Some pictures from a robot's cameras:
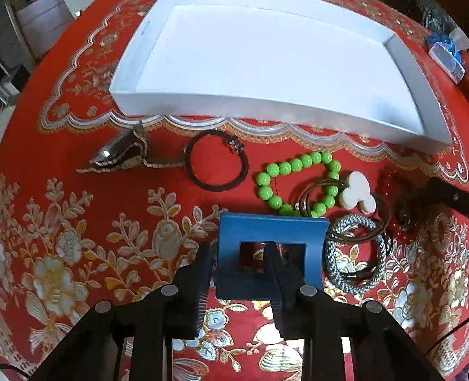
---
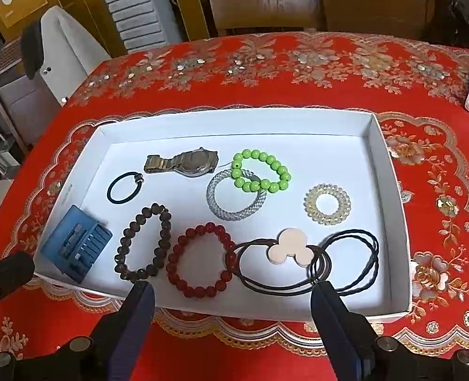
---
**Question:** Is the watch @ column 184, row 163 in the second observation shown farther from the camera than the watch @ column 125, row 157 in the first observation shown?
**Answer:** Yes

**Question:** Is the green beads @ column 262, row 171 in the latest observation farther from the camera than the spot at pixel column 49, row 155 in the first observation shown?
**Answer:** Yes

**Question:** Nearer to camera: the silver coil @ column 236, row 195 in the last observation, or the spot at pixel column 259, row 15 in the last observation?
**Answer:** silver coil @ column 236, row 195 in the last observation

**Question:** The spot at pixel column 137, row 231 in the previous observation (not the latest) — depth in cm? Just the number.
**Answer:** 13.8

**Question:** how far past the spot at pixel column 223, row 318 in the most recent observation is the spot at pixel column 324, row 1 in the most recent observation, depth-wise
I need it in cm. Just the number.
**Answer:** 45.3

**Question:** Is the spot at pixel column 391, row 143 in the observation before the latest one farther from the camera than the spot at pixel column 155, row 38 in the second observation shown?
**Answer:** No

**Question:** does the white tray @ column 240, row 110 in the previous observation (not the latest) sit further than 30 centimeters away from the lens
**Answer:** No

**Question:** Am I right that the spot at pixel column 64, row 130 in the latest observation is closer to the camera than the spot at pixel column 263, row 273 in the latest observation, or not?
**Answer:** No

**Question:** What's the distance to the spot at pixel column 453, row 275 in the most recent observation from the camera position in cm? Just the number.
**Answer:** 19.0

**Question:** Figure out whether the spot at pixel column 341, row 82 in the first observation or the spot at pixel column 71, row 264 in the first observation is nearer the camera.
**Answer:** spot at pixel column 71, row 264 in the first observation

